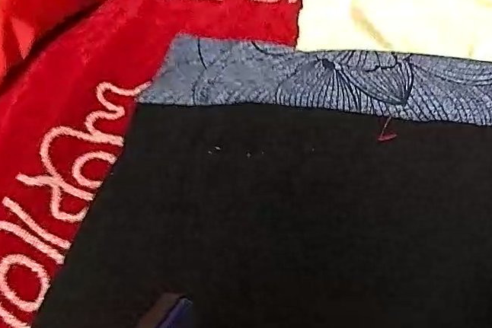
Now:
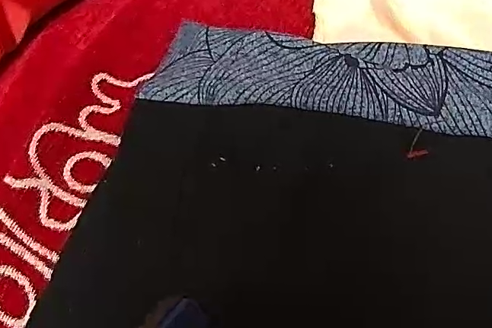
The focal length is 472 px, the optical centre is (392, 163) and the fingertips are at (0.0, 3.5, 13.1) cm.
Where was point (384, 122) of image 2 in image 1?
[357, 113]
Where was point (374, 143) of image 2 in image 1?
[349, 132]
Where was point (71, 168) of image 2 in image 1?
[80, 167]
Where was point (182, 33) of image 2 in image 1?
[176, 44]
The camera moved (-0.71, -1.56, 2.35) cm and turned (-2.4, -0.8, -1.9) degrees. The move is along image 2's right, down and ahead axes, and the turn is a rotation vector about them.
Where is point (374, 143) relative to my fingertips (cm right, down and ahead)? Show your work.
In image 1: (349, 132)
Lens distortion: small
Without the rotation = (349, 132) rotated by (2.4, 0.8, 1.9) degrees = (357, 111)
Disparity in y = 111 - 143 = -32 px
Pixels from centre = 111 - 163 = -52 px
Depth = (focal length * move down - pixels from centre * move ahead) / disparity = (472 * (-1.56) - (-52) * 2.35) / (-32) = (-736.32 - (-122.2)) / (-32) = -614.12 / (-32) = 19.2 cm
Right of the camera = (x - centre x) * depth / focal length = (374 - 392) * 19.2 / 472 = -0.7 cm
Down from the camera = (y - centre y) * depth / focal length = (143 - 163) * 19.2 / 472 = -0.8 cm
Offset = (right, down, depth) - fingertips = (-0.7, -0.8, 19.2) - (0.0, 3.5, 13.1) = (-0.7, -4.3, 6.1) cm
If I closed now, would that point be between the fingertips? no
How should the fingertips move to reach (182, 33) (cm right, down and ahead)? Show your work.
In image 1: (176, 44)
Lens distortion: noticeable, but triangulation still works here
Without the rotation = (176, 44) rotated by (2.4, 0.8, 1.9) degrees = (186, 16)
Disparity in y = 16 - 33 = -17 px
Pixels from centre = 16 - 163 = -147 px
Depth = (focal length * move down - pixels from centre * move ahead) / disparity = (472 * (-1.56) - (-147) * 2.35) / (-17) = (-736.32 - (-345.45)) / (-17) = -390.87 / (-17) = 23.0 cm
Right of the camera ~ -11.3 cm
Down from the camera ~ -7.0 cm
Offset = (right, down, depth) - fingertips = (-11.3, -7.0, 23.0) - (0.0, 3.5, 13.1) = (-11.3, -10.5, 9.9) cm
If I closed now, would that point be between the fingertips? no
